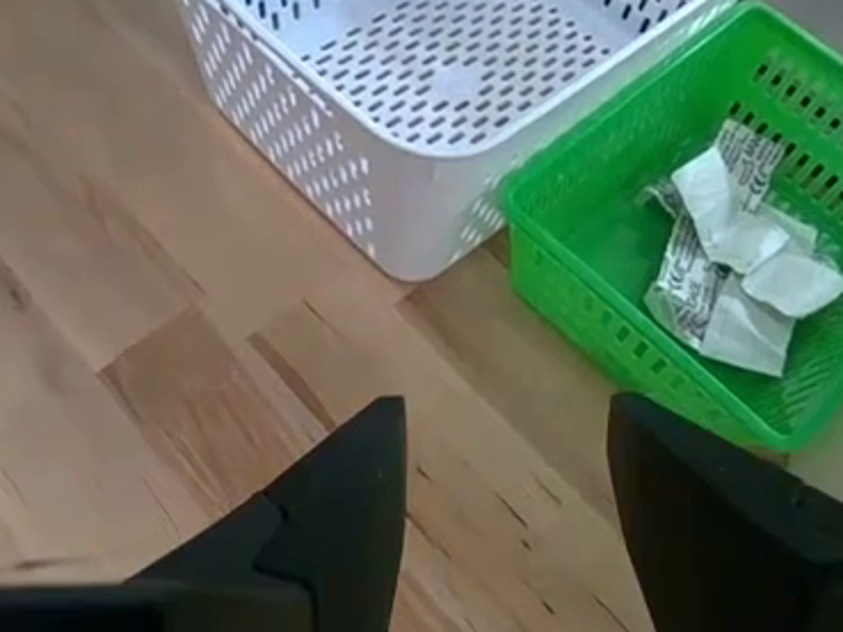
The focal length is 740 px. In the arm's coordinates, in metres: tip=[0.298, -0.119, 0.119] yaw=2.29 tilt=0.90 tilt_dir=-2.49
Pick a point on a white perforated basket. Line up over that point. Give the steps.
White perforated basket: pixel (421, 17)
Where the gripper would land: (446, 579)
Error right in the image ≈ -0.012 m
Error up in the image ≈ 0.241 m
Image right, in the arm's axes = (cos(yaw), sin(yaw)) = (cos(2.29), sin(2.29)) = (-0.659, 0.752)
Image up, in the arm's axes = (-sin(yaw), cos(yaw)) = (-0.752, -0.659)
Move = error right × image right + error up × image up = -0.012 × (-0.659, 0.752) + 0.241 × (-0.752, -0.659) = (-0.173, -0.168) m
Goal = tip + move = (0.298, -0.119) + (-0.173, -0.168) = (0.125, -0.287) m
Length of the move = √((-0.173)² + (-0.168)²) = 0.241 m
Lined up already (within 0.02 m)? 0.241 ≥ 0.02, so no
